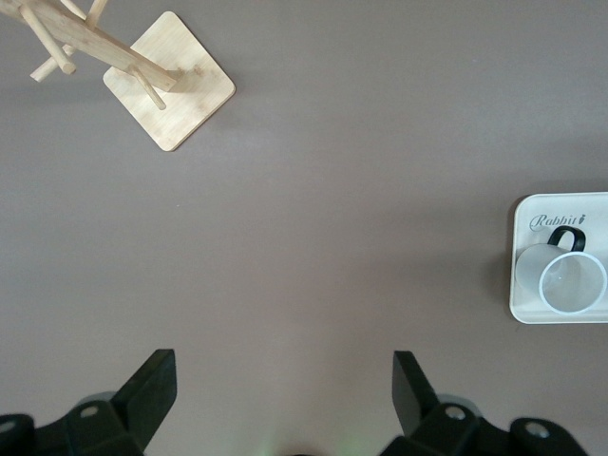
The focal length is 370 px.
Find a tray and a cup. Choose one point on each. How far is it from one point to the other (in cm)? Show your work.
Tray: at (541, 213), depth ≈ 59.9 cm
Cup: at (568, 280), depth ≈ 58.9 cm
Gap in the image plane ≈ 11.5 cm
Depth gap = 59.9 − 58.9 = 1.0 cm
Straight-line distance = √(gap in the image plane² + depth gap²) = √(11.5² + 1.0²) = 11.5 cm
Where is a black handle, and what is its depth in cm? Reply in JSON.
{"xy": [556, 237], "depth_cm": 58.6}
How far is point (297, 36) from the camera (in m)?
0.578
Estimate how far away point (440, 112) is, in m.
0.585
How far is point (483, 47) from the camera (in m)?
0.565
